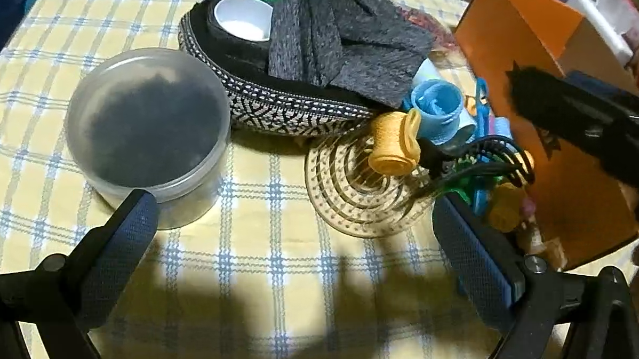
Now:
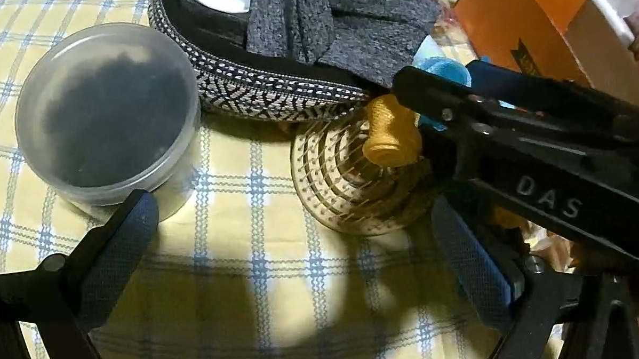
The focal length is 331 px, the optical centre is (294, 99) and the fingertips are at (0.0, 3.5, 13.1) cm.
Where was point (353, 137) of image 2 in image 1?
[359, 150]
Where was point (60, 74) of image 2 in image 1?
[102, 91]
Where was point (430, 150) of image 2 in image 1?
[428, 161]
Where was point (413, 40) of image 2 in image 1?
[412, 64]
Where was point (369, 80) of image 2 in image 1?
[374, 100]
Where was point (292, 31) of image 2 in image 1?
[307, 57]
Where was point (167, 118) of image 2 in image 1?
[200, 133]
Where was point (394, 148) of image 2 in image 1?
[396, 159]
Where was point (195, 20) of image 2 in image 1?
[222, 47]
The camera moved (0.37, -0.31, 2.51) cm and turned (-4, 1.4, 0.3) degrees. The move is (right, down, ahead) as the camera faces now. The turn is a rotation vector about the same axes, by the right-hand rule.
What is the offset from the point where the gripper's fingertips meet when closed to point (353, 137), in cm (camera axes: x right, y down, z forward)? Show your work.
Match in image 1: (359, 150)
Lens distortion: too large to triangulate
Depth by eye ~ 19.0 cm
Right of the camera = (x - centre x) * depth / focal length = (353 - 294) * 19.0 / 331 = 3.4 cm
Down from the camera = (y - centre y) * depth / focal length = (137 - 99) * 19.0 / 331 = 2.2 cm
Offset = (right, down, depth) - fingertips = (3.4, 2.2, 19.0) - (0.0, 3.5, 13.1) = (3.4, -1.3, 5.9) cm
Between the fingers? no
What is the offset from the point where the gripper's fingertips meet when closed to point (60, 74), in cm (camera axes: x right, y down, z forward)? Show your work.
Match in image 1: (102, 91)
Lens distortion: too large to triangulate
Depth by eye ~ 11.9 cm
Right of the camera ~ -10.3 cm
Down from the camera ~ -1.1 cm
Offset = (right, down, depth) - fingertips = (-10.3, -1.1, 11.9) - (0.0, 3.5, 13.1) = (-10.3, -4.6, -1.2) cm
Between the fingers? no
